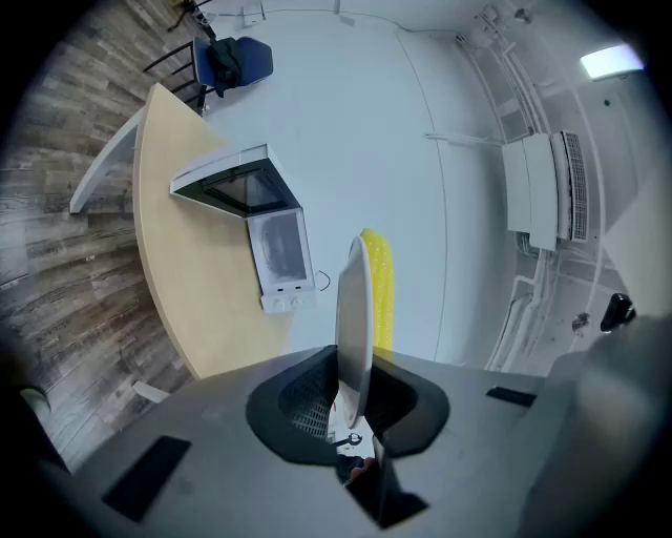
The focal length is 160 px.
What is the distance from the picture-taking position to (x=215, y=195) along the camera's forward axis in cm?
29.3

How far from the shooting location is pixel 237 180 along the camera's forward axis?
0.256 m

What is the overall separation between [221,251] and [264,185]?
0.749 feet

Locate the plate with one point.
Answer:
(356, 316)

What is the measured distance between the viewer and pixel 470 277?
1.309m

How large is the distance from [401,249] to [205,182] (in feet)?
3.902

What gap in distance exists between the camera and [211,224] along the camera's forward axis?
0.349 meters

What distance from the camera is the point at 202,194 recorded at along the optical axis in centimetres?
26.2

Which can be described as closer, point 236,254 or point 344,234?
point 236,254

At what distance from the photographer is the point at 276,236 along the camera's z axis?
57.9 centimetres

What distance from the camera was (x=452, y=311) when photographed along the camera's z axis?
137.2 cm

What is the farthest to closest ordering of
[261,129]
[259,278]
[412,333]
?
[412,333]
[261,129]
[259,278]

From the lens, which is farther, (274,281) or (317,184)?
(317,184)

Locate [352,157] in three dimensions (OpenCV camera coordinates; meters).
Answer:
(0.093, -0.761, 0.964)

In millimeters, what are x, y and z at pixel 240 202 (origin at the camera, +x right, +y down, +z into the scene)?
(-279, -186, 392)

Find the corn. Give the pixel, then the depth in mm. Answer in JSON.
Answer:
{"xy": [378, 285], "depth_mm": 109}

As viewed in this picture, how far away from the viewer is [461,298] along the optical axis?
135.2 cm

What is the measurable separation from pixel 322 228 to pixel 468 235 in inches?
51.52

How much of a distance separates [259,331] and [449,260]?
4.880ft
